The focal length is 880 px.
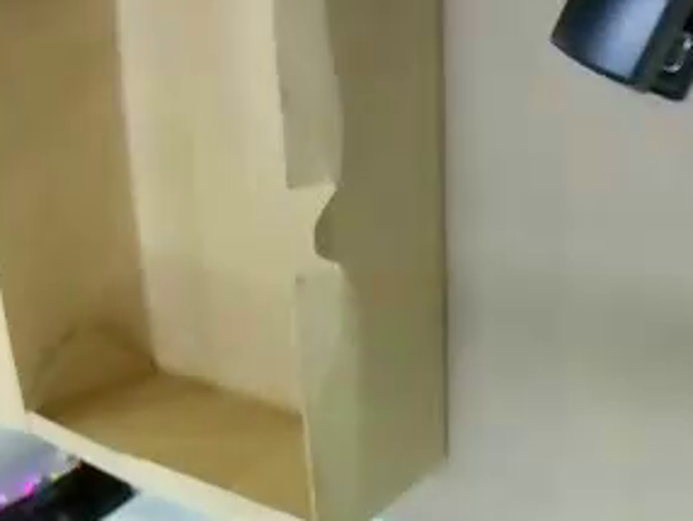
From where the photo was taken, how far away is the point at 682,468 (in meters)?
0.30

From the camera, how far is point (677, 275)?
0.935ft

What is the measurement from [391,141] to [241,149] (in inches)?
4.39

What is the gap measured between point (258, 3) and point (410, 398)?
178 millimetres

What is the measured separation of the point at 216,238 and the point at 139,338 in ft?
0.28

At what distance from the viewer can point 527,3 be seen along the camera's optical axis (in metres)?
0.30

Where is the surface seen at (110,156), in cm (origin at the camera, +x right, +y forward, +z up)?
(-12.0, 43.5, 5.3)

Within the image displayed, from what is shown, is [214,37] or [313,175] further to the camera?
[214,37]

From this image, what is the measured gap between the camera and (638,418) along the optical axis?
30.6cm

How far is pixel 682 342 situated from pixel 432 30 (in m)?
0.14

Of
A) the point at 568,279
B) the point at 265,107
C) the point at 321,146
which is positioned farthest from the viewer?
the point at 265,107

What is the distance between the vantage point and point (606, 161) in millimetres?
292

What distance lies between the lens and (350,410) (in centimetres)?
31.0

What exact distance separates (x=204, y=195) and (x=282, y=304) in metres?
0.07

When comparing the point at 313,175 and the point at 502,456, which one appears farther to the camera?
the point at 502,456

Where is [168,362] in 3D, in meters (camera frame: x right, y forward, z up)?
(-0.096, 0.465, -0.053)

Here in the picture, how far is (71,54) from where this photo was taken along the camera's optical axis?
15.96 inches

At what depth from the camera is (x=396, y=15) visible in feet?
0.94

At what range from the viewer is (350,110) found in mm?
279

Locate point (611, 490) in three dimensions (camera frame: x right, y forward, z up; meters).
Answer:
(0.101, 0.320, -0.088)

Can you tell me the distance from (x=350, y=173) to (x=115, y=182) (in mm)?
195

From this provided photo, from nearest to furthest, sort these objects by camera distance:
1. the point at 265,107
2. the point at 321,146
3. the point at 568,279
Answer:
the point at 321,146 < the point at 568,279 < the point at 265,107
